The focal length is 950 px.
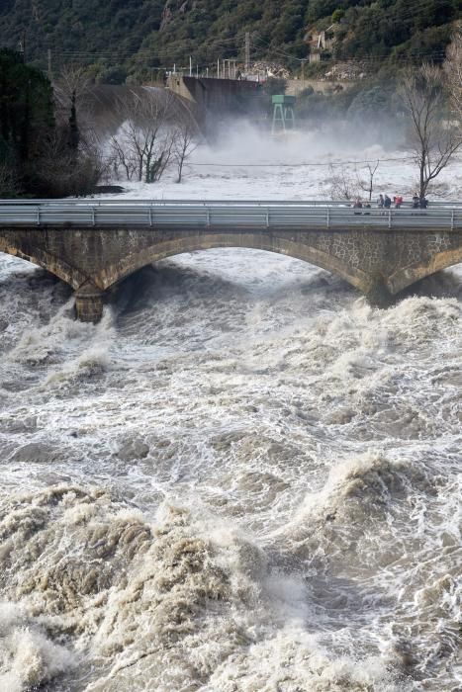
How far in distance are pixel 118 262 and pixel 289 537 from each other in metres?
17.9

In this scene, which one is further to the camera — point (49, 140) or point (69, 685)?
point (49, 140)

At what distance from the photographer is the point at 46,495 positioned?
62.7 ft

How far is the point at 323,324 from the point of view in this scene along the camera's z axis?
30984 mm

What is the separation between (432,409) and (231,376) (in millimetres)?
6064

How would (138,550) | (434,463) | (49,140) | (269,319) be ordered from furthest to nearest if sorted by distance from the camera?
(49,140) > (269,319) > (434,463) > (138,550)

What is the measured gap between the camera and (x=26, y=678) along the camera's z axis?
1452cm

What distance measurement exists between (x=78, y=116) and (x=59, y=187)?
13697mm

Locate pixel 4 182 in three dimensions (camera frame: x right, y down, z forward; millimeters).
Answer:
(-10650, -7697, 44656)

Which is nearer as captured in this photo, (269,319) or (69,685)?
(69,685)

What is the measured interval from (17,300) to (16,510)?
1785 cm

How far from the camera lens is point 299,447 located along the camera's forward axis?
21.9 m

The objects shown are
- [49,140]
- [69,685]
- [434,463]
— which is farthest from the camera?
[49,140]

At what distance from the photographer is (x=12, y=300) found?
35.4 metres

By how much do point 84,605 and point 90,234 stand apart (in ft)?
64.7

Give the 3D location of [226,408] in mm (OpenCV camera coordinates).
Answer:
(-127, 1619, 24484)

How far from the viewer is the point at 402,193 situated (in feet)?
167

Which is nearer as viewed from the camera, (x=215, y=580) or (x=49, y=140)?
(x=215, y=580)

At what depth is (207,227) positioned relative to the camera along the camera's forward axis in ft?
109

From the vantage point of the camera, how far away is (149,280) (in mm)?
36969

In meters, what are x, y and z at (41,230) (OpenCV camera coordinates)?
(-6.77, -4.11, 33.84)

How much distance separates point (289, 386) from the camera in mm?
26031

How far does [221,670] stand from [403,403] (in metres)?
11.4
